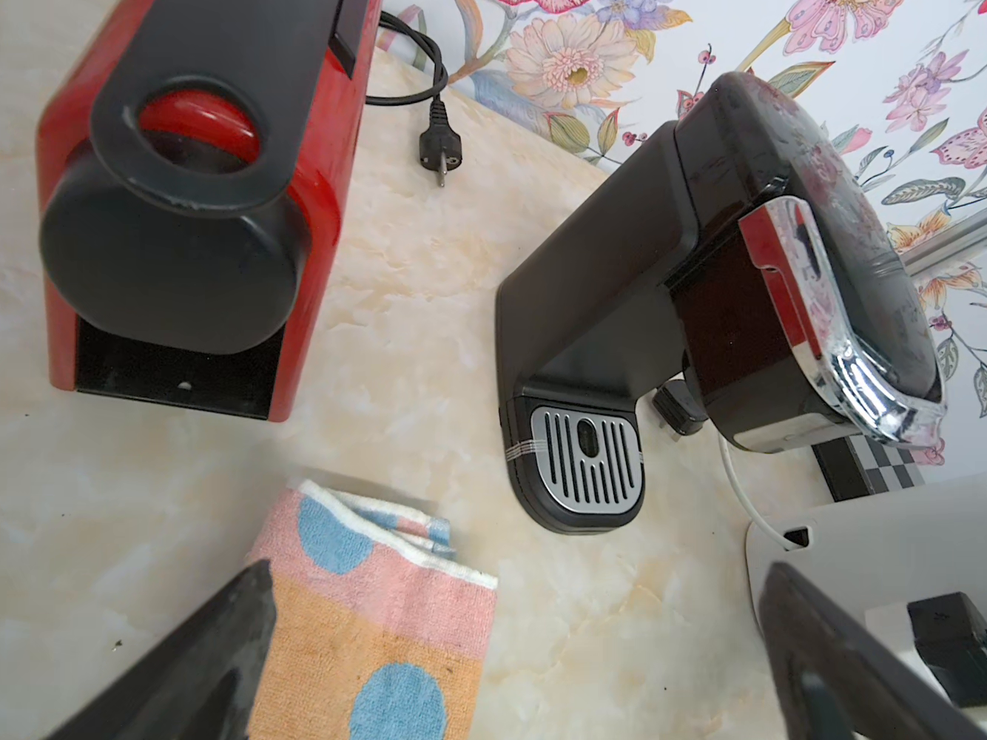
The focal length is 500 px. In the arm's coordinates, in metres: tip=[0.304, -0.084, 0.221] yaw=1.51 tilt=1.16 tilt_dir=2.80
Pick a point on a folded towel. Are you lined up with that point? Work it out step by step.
Folded towel: pixel (372, 617)
Going straight down, the gripper lands at: (312, 644)
Offset right in the picture ≈ 0.025 m
Offset up in the picture ≈ 0.012 m
Picture right, in the arm's axes = (cos(yaw), sin(yaw)) = (cos(1.51), sin(1.51)) = (0.061, 0.998)
Picture up, in the arm's axes = (-sin(yaw), cos(yaw)) = (-0.998, 0.061)
Move = offset right * picture right + offset up * picture up = 0.025 * (0.061, 0.998) + 0.012 * (-0.998, 0.061) = (-0.010, 0.026) m
Goal = tip + move = (0.304, -0.084) + (-0.010, 0.026) = (0.294, -0.058) m
Length of the move = sqrt((-0.010)^2 + 0.026^2) = 0.028 m
Lined up (within 0.02 m)? 0.028 >= 0.02, so no
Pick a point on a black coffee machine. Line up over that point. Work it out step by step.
Black coffee machine: pixel (703, 310)
Going straight down, the gripper lands at: (312, 644)
Offset right in the picture ≈ 0.133 m
Offset up in the picture ≈ 0.134 m
Picture right, in the arm's axes = (cos(yaw), sin(yaw)) = (cos(1.51), sin(1.51)) = (0.061, 0.998)
Picture up, in the arm's axes = (-sin(yaw), cos(yaw)) = (-0.998, 0.061)
Move = offset right * picture right + offset up * picture up = 0.133 * (0.061, 0.998) + 0.134 * (-0.998, 0.061) = (-0.126, 0.141) m
Goal = tip + move = (0.304, -0.084) + (-0.126, 0.141) = (0.178, 0.057) m
Length of the move = sqrt((-0.126)^2 + 0.141^2) = 0.189 m
Lined up to begin with (within 0.02 m)? 0.189 >= 0.02, so no
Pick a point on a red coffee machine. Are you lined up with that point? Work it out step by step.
Red coffee machine: pixel (203, 148)
Going straight down, the gripper lands at: (312, 644)
Offset right in the picture ≈ -0.082 m
Offset up in the picture ≈ 0.092 m
Picture right, in the arm's axes = (cos(yaw), sin(yaw)) = (cos(1.51), sin(1.51)) = (0.061, 0.998)
Picture up, in the arm's axes = (-sin(yaw), cos(yaw)) = (-0.998, 0.061)
Move = offset right * picture right + offset up * picture up = -0.082 * (0.061, 0.998) + 0.092 * (-0.998, 0.061) = (-0.097, -0.076) m
Goal = tip + move = (0.304, -0.084) + (-0.097, -0.076) = (0.207, -0.160) m
Length of the move = sqrt((-0.097)^2 + (-0.076)^2) = 0.123 m
Lined up (within 0.02 m)? 0.123 >= 0.02, so no
